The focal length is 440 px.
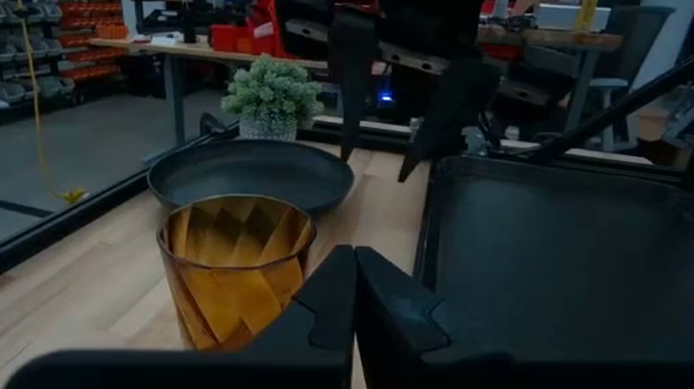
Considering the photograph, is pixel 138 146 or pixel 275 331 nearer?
pixel 275 331

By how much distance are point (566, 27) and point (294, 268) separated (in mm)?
2378

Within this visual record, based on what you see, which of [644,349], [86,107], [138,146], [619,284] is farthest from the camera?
[86,107]

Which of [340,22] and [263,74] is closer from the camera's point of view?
[340,22]

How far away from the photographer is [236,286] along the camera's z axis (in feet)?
0.700

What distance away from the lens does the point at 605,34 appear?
2.218 metres

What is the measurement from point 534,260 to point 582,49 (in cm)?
208.3

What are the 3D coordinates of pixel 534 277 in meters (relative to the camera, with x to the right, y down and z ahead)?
(0.180, 0.081, 0.432)

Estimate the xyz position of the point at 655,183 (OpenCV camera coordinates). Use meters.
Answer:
(0.438, -0.015, 0.644)

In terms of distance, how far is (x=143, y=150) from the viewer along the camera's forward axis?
3.171m

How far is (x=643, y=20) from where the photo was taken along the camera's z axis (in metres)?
2.158

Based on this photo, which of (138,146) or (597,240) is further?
(138,146)

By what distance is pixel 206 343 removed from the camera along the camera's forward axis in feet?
0.757

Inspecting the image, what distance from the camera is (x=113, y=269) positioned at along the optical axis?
0.386 metres

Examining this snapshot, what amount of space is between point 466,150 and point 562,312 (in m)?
0.381

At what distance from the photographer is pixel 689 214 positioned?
59.0 centimetres

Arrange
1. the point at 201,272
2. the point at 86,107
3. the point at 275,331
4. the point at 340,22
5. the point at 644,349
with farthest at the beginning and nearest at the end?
the point at 86,107 > the point at 644,349 > the point at 340,22 > the point at 201,272 > the point at 275,331

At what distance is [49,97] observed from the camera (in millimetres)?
3814

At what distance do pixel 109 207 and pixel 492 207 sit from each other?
0.471 metres

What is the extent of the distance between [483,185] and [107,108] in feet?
14.713

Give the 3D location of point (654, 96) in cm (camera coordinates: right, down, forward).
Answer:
(43.3, -13.9, 63.9)

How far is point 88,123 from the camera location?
3.677m

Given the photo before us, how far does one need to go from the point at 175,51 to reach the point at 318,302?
2964mm
